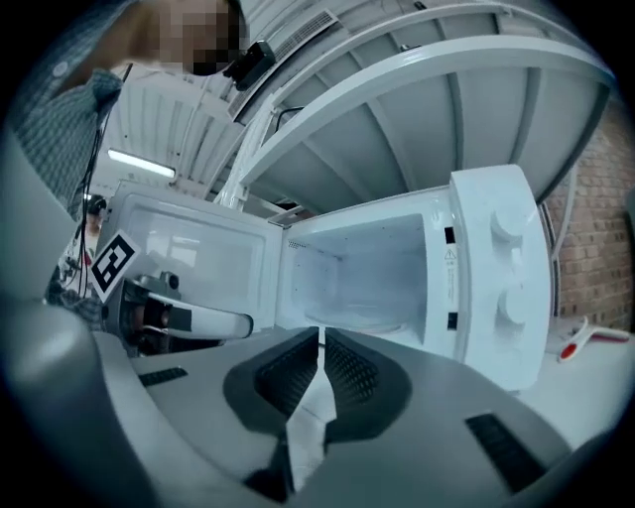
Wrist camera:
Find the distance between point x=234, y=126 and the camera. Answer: around 1191 mm
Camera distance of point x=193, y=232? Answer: around 217 mm
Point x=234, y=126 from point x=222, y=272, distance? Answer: around 1818 mm
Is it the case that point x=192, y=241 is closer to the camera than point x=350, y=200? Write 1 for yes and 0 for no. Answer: 1
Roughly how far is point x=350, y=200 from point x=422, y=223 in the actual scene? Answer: around 327 mm
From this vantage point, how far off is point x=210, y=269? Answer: around 239 mm
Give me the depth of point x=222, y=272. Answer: around 254 mm
